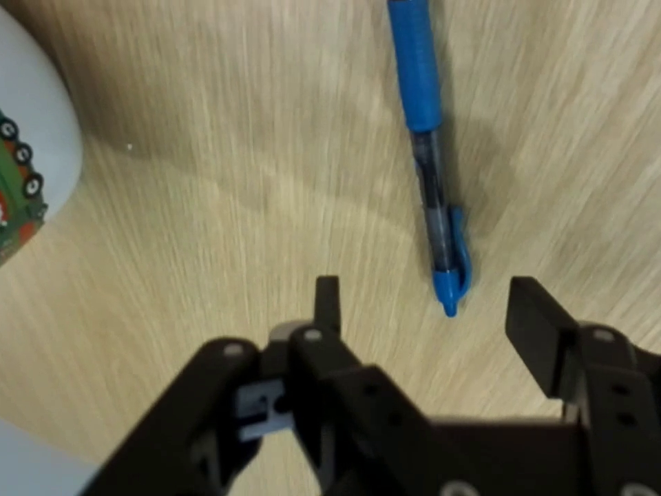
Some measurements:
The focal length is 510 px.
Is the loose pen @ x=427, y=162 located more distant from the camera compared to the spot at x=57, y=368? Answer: No
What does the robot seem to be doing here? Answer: It seems to be reaching toward a blue pen to pick it up.
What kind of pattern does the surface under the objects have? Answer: It has a light wood-grain pattern with fine streaks.
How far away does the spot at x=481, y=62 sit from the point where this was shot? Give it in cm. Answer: 14.7 centimeters
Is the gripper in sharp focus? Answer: No, the gripper looks somewhat blurry.
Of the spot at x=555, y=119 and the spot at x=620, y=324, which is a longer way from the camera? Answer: The spot at x=620, y=324
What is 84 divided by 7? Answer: 84 divided by 7 is 12.
